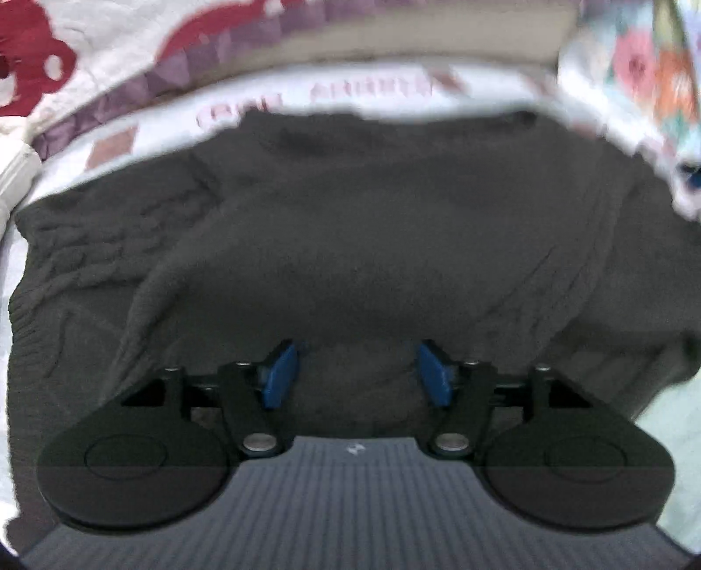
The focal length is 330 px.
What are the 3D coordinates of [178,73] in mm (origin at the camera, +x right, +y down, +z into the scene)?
(-222, -258, 314)

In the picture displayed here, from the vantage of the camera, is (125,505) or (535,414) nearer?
(125,505)

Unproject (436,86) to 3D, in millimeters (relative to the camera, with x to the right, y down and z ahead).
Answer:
(119, -269, 399)

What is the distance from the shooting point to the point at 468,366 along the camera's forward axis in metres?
0.10

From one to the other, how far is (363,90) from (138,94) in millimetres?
299

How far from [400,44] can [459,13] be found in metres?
0.11

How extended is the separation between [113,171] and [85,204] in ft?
0.16

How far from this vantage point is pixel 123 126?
330 mm

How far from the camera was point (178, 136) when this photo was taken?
0.31 m

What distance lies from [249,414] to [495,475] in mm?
58

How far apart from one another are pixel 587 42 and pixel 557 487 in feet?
2.38

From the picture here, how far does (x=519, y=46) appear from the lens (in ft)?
1.40

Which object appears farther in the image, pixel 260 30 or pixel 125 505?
pixel 260 30

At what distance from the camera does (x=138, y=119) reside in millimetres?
334

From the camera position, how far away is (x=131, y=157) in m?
0.29

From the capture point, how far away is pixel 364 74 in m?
0.40

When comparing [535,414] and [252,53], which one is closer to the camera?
[535,414]

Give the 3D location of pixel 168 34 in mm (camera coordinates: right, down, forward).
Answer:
(-224, -292, 268)

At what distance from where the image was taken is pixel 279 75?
38.0cm

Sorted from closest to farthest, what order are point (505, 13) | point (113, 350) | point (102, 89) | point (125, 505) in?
point (125, 505) < point (113, 350) < point (102, 89) < point (505, 13)

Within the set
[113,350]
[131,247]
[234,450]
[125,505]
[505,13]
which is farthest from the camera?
[505,13]

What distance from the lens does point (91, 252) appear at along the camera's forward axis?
0.711 ft

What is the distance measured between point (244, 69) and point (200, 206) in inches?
9.12
